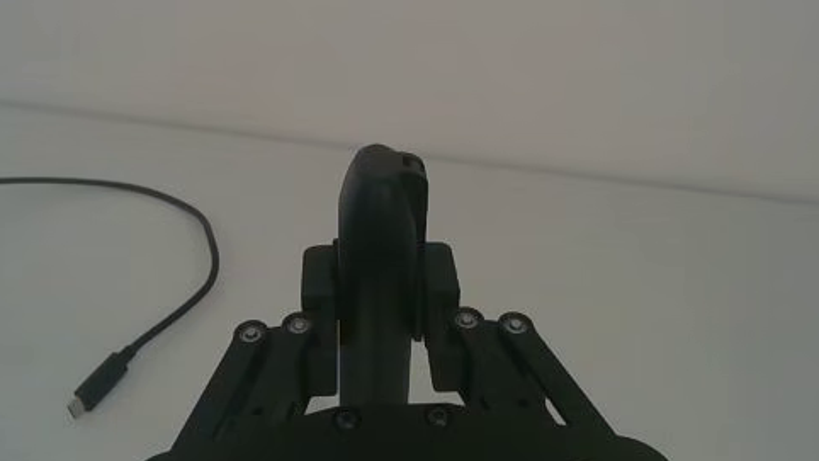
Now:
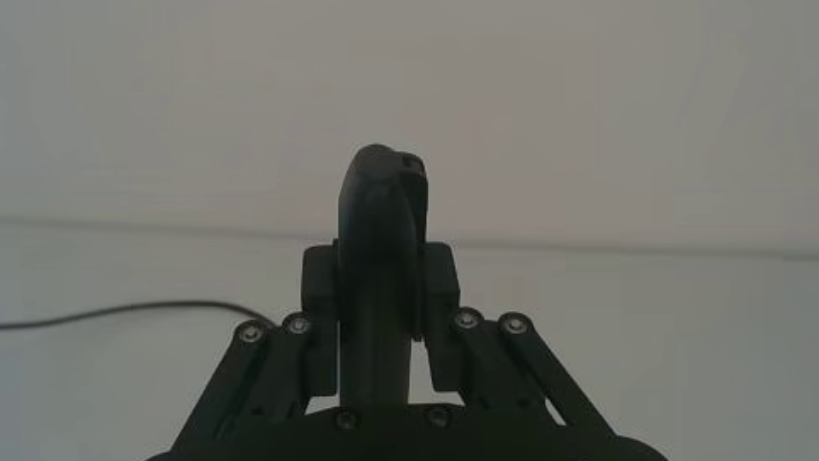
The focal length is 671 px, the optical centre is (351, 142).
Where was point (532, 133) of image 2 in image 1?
[482, 37]
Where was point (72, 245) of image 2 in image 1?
out of view
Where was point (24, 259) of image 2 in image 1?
out of view
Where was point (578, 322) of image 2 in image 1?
[509, 225]
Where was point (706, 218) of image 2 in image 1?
[637, 143]
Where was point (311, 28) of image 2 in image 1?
out of view
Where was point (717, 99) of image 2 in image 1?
[669, 21]
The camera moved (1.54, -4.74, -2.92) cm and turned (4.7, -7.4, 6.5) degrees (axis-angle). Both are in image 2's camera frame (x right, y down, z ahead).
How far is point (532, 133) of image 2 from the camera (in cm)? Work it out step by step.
In image 1: (482, 37)
Lens distortion: small
With the camera's turn undone = (482, 37) rotated by (-4.7, 7.4, -6.5) degrees = (563, 71)
Shift in y = 71 - 133 = -62 px
Pixels from centre = 71 - 142 = -71 px
Depth = (focal length * move down - pixels from centre * move ahead) / shift = (671 * (-4.74) - (-71) * (-2.92)) / (-62) = (-3180.54 - 207.32) / (-62) = -3387.86 / (-62) = 54.6 cm
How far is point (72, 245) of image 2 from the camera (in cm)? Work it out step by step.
In image 1: out of view, so can't triangulate
Estimated depth: about 65.1 cm
